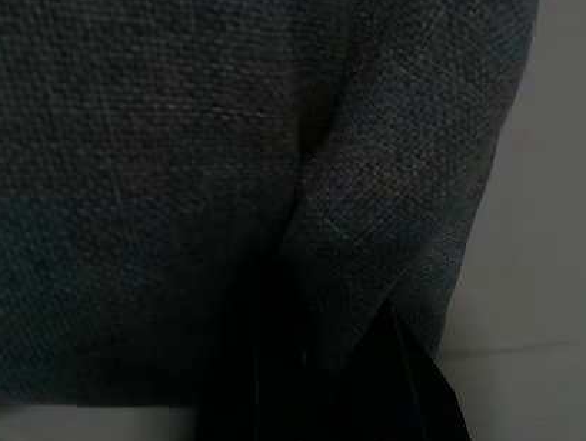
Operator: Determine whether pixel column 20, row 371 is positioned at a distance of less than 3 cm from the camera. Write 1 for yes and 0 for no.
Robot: 0
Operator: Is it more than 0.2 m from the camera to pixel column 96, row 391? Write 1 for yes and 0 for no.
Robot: 0
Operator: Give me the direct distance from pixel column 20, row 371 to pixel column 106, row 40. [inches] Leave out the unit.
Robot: 2.0
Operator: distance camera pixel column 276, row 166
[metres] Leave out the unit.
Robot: 0.073
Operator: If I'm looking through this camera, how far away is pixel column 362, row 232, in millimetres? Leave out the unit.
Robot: 71
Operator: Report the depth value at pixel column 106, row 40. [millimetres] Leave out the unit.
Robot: 59
